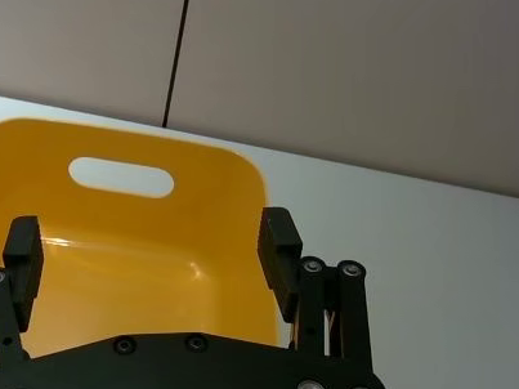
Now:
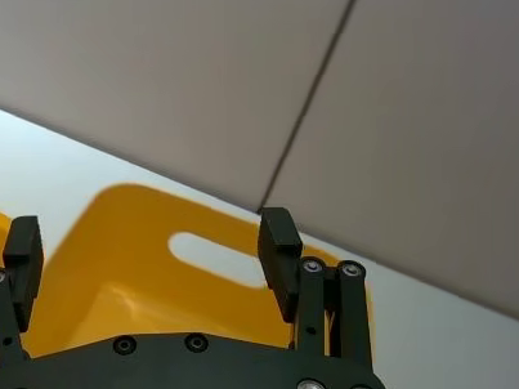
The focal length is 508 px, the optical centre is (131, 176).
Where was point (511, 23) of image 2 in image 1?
out of view
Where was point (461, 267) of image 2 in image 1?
[350, 138]
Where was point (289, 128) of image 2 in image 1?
[169, 34]
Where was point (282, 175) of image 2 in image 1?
[174, 84]
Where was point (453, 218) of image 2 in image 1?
[336, 93]
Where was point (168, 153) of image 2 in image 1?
[59, 84]
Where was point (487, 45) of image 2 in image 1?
out of view
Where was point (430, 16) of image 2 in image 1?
out of view
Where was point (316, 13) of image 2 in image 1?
out of view
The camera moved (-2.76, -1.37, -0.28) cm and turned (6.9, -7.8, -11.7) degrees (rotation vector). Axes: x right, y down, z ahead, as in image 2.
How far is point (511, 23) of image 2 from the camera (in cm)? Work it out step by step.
Same point in image 1: out of view, so can't triangulate
Depth by eye: about 34.7 cm
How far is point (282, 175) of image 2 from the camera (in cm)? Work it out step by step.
Same point in image 1: (174, 84)
Lens distortion: small
Without the rotation = (174, 84) rotated by (-6.9, 7.8, 11.7) degrees = (255, 162)
Parallax in x = 255 - 282 = -27 px
Pixels from centre = 255 - 131 = 124 px
Depth = (focal length * move right - pixels from centre * move ahead) / parallax = (508 * (-2.76) - 124 * (-0.28)) / (-27) = (-1402.08 - (-34.72)) / (-27) = -1367.36 / (-27) = 50.6 cm
